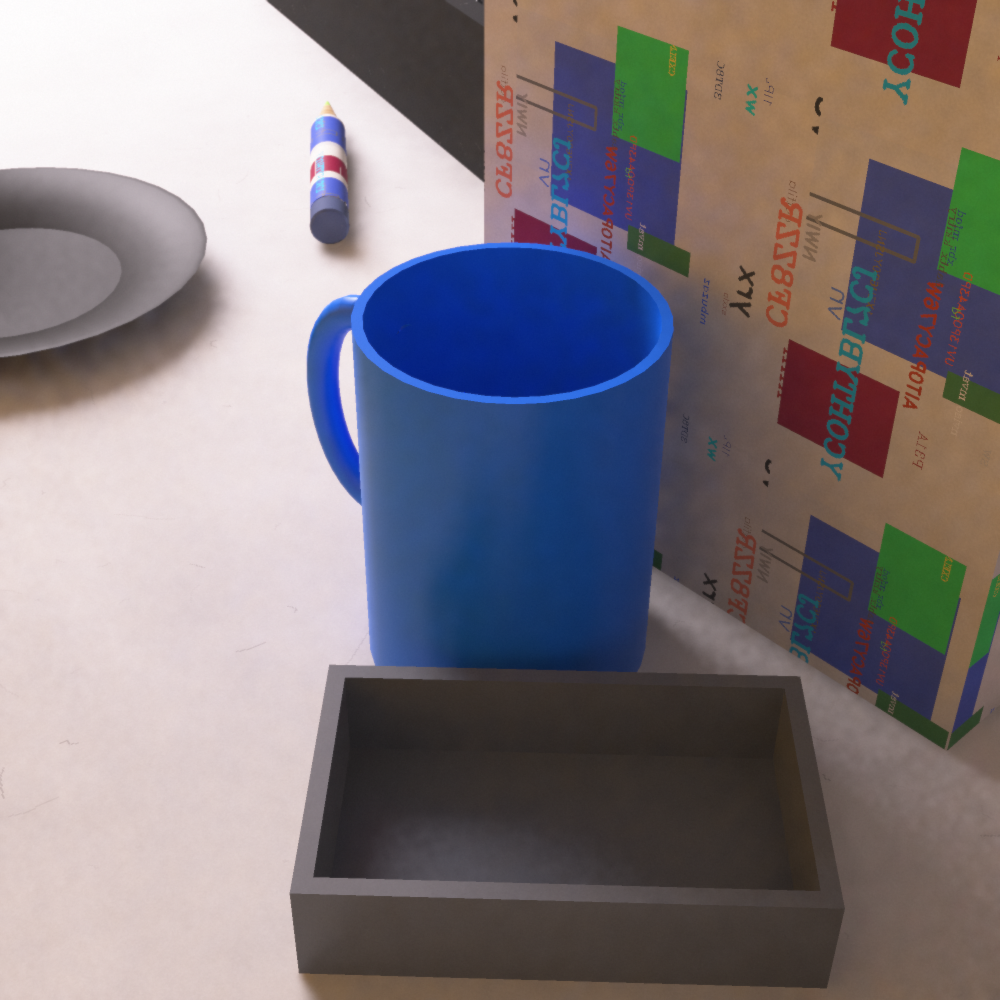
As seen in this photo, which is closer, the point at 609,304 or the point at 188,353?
the point at 609,304

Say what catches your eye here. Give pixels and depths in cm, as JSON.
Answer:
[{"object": "tray", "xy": [566, 818], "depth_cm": 39.6}, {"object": "marker", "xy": [328, 178], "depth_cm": 67.9}]

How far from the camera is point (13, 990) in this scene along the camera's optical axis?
356mm

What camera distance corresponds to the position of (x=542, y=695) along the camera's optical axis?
40.2 centimetres

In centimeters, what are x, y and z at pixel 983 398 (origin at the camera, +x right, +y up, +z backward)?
(11.6, 2.4, -36.2)

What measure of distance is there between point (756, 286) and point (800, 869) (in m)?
0.151

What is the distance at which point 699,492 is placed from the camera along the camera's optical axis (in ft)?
1.486

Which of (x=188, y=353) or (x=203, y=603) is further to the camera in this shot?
(x=188, y=353)

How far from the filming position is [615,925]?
0.346 meters

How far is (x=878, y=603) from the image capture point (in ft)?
1.365

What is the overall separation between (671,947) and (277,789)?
11.8 centimetres

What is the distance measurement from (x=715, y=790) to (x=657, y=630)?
0.225 ft

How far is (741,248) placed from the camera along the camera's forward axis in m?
0.400

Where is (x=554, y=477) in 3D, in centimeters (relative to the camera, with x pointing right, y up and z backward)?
(1.4, 0.6, -37.4)

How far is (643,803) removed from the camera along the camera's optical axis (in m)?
0.401

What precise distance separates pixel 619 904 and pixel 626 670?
10.3 centimetres

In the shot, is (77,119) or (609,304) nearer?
(609,304)

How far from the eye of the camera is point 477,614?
400mm
